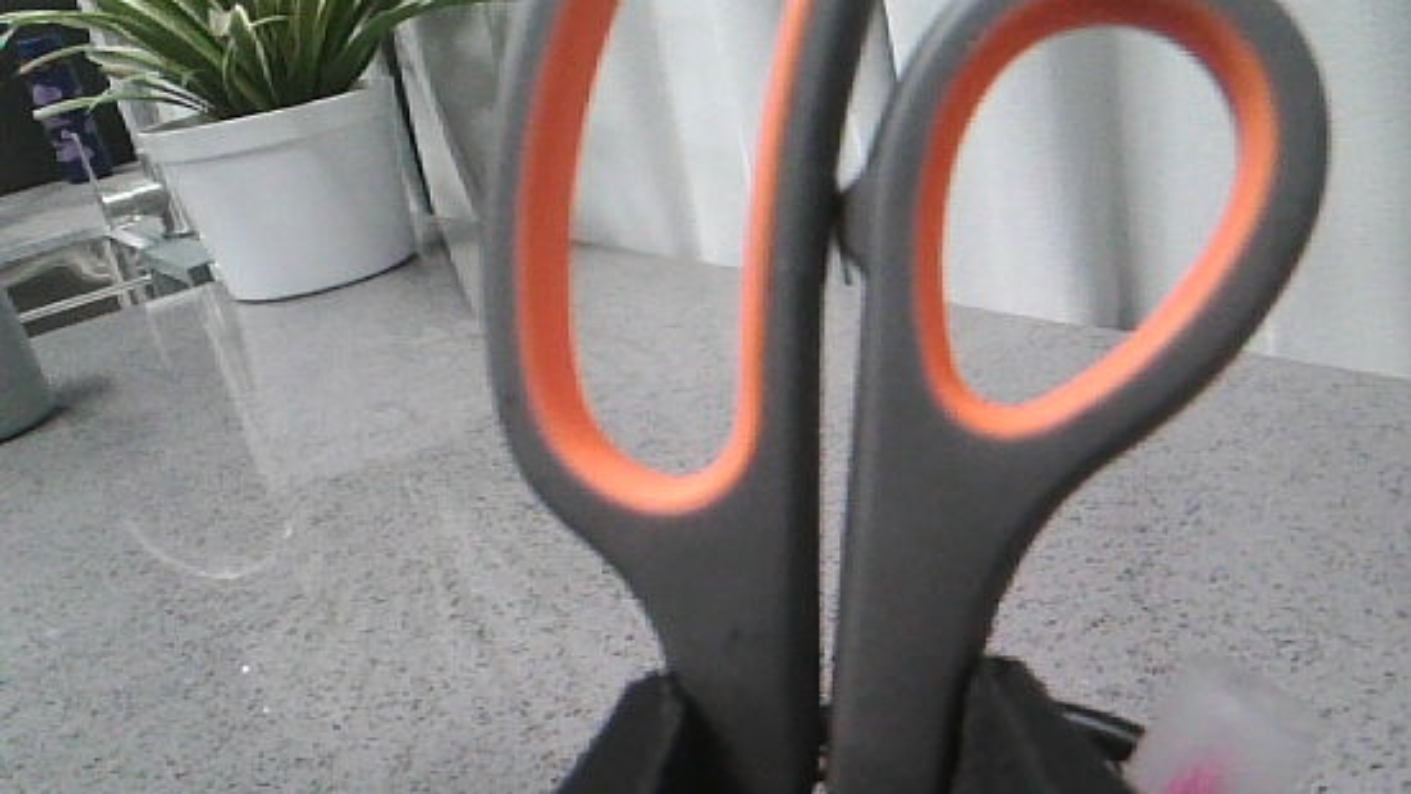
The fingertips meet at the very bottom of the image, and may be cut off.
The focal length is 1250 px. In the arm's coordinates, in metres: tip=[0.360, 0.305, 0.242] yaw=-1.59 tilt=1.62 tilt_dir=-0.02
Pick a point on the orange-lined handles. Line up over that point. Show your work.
Orange-lined handles: pixel (766, 477)
Going straight down, the gripper lands at: (836, 764)
Gap right in the image ≈ 0.000 m
Gap up in the image ≈ -0.011 m (measured in the arm's xy plane; from this camera angle, the point appears above the landing spot)
Image right, in the arm's axes = (cos(yaw), sin(yaw)) = (cos(-1.59), sin(-1.59)) = (-0.019, -1.000)
Image up, in the arm's axes = (-sin(yaw), cos(yaw)) = (1.000, -0.019)
Move = gap right * image right + gap up * image up = 0.000 * (-0.019, -1.000) + (-0.011) * (1.000, -0.019) = (-0.011, 0.000) m
Goal = tip + move = (0.360, 0.305) + (-0.011, 0.000) = (0.349, 0.305) m
Distance to move = sqrt((-0.011)^2 + 0.000^2) = 0.011 m
Lined up already (within 0.02 m)? 0.011 < 0.02, so yes
